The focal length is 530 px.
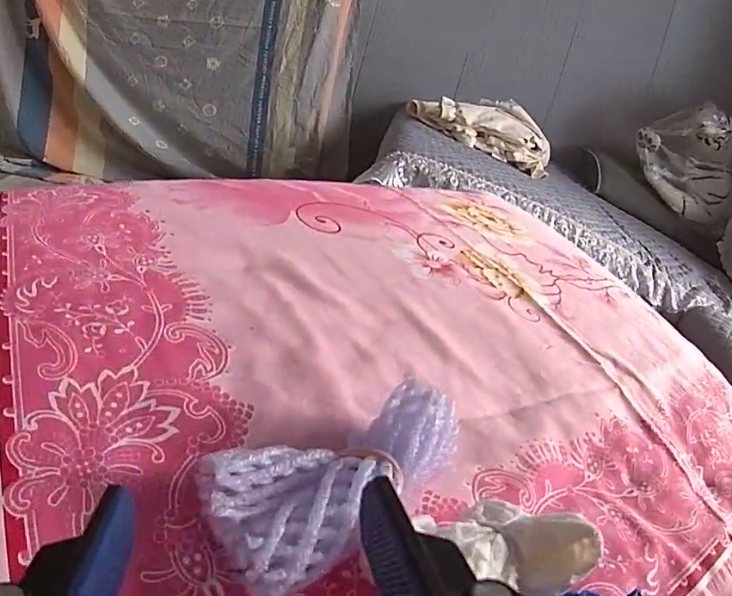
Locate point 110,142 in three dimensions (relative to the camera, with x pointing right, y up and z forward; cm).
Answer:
(-89.1, 59.1, 170.4)

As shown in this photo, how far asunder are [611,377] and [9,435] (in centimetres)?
41.6

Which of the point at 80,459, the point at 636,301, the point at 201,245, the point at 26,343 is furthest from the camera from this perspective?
the point at 636,301

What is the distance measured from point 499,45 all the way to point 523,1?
0.754ft

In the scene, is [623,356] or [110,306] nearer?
[110,306]

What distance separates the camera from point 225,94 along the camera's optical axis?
64.33 inches

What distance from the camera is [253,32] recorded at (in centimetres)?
153.2

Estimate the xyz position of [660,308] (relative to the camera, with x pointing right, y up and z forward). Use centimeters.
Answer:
(84.4, -0.4, 133.8)

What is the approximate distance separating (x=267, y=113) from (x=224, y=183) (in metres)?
1.284

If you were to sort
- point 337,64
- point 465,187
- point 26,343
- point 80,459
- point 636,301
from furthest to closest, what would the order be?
1. point 337,64
2. point 465,187
3. point 636,301
4. point 26,343
5. point 80,459

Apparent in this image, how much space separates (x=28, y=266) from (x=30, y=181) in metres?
1.675

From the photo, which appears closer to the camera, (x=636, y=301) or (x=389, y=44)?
(x=636, y=301)

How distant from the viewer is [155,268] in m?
0.328

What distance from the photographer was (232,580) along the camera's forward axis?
0.555 ft

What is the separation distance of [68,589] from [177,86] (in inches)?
71.77

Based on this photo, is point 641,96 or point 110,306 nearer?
point 110,306

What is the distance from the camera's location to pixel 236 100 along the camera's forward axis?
1.641 metres

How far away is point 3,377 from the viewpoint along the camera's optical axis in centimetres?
20.7

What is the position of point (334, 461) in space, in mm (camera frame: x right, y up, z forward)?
(-11, -64, 202)

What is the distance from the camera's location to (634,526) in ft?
0.884

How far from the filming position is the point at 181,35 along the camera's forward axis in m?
1.538

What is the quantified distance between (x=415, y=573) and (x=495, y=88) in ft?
7.332

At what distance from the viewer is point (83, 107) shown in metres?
1.634
